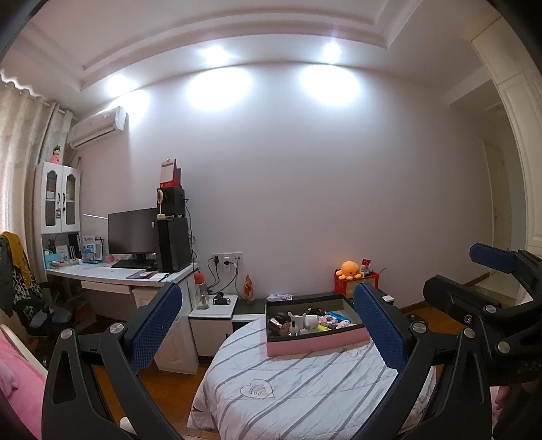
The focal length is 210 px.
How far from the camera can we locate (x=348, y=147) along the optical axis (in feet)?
5.324

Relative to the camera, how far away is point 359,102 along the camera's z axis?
5.312 feet

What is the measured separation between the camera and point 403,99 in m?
1.620

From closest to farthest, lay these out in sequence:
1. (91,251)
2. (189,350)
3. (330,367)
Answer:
(330,367) < (189,350) < (91,251)

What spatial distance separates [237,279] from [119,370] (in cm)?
164.2

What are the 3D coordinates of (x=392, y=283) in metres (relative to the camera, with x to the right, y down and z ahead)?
(1.192, 0.569, 1.644)

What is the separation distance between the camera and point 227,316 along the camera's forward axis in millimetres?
1253

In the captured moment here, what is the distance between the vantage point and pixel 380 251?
163.8 cm

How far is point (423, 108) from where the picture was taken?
1.620 metres

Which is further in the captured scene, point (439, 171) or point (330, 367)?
point (439, 171)

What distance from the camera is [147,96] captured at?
1611mm

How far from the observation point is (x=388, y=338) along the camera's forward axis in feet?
0.218

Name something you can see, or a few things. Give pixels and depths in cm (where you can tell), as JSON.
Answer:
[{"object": "round table", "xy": [305, 386], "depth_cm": 32.3}, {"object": "orange plush", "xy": [351, 269], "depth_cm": 143.2}, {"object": "white desk", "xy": [102, 274], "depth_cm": 114.5}, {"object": "pink box", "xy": [315, 345], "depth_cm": 45.2}, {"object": "nightstand", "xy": [212, 310], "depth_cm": 133.2}, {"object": "office chair", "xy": [30, 305]}]

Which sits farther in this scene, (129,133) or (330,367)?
(129,133)

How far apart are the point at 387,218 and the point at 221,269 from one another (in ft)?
4.875

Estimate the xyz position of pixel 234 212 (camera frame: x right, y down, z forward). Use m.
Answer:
(-0.241, -0.082, 1.621)

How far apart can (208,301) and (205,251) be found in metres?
0.420

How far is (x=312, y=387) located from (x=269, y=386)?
88mm
